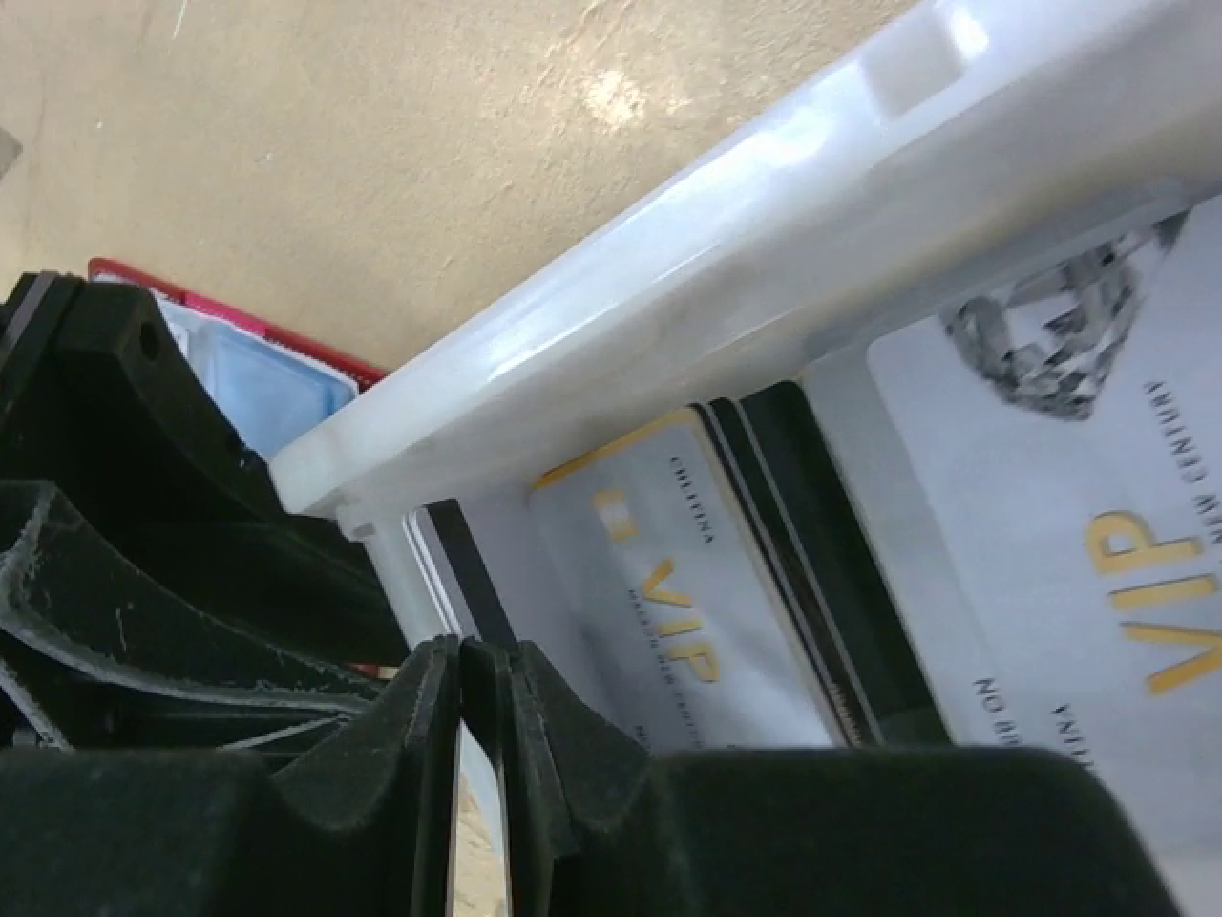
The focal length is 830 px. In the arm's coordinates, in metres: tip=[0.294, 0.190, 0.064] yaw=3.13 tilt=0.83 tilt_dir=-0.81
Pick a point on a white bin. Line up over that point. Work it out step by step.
White bin: at (1012, 113)
Where the gripper would land: (502, 604)
Gap right in the picture ≈ 0.073 m
Gap up in the picture ≈ 0.077 m
Picture right, in the arm's axes = (cos(yaw), sin(yaw)) = (cos(3.13), sin(3.13)) = (-1.000, 0.012)
Picture up, in the arm's axes = (-sin(yaw), cos(yaw)) = (-0.012, -1.000)
Move = gap right × picture right + gap up × picture up = 0.073 × (-1.000, 0.012) + 0.077 × (-0.012, -1.000) = (-0.074, -0.076) m
Target = tip + move = (0.294, 0.190) + (-0.074, -0.076) = (0.220, 0.114) m
Distance to move = √((-0.074)² + (-0.076)²) = 0.106 m
Already lined up (within 0.02 m)? 0.106 ≥ 0.02, so no
